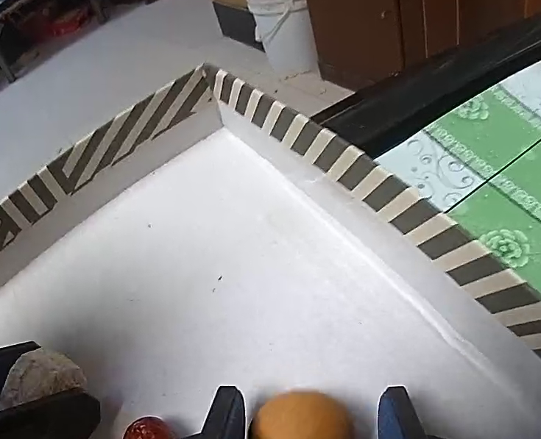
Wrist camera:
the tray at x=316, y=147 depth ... 15.6cm
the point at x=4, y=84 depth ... 297.8cm
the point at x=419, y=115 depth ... 21.0cm
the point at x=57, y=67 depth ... 277.7cm
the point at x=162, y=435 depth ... 11.7cm
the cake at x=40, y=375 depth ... 12.4cm
